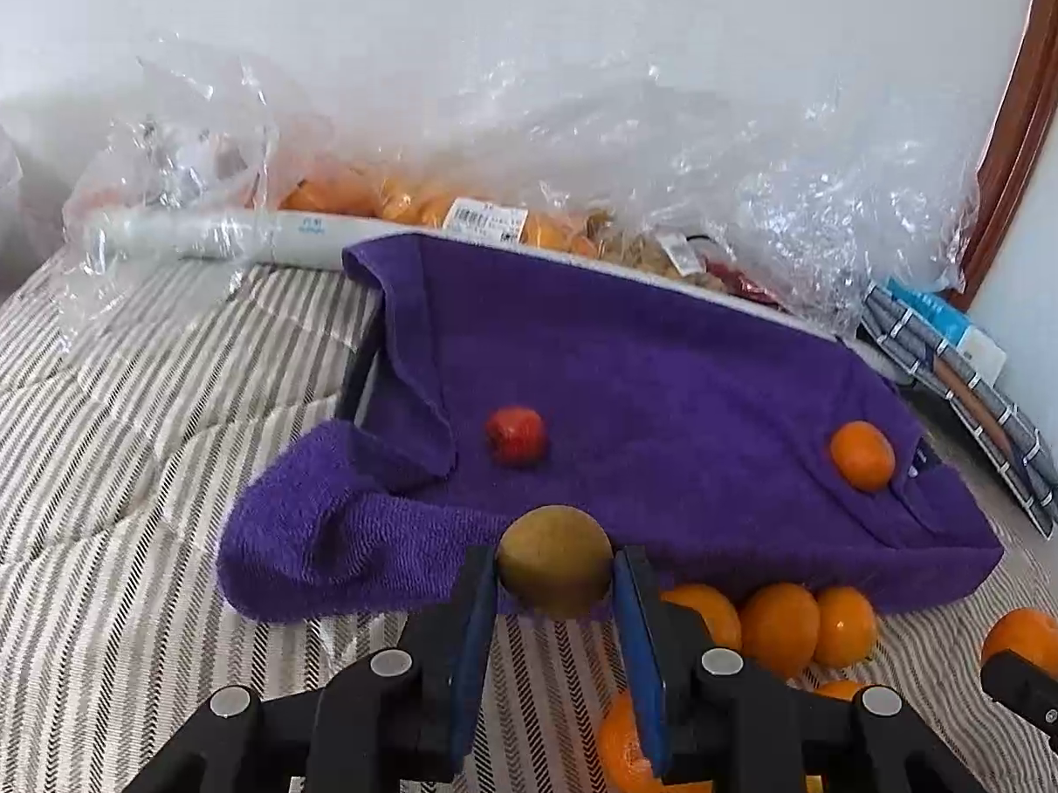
Quick check: width of the round brownish-green fruit? Use a full sentence. Side to side, the width of the round brownish-green fruit is about 2.6 cm.
Let me know the depth of the round brownish-green fruit. Use a full sentence. By my estimate, the round brownish-green fruit is 11.2 cm from the camera.
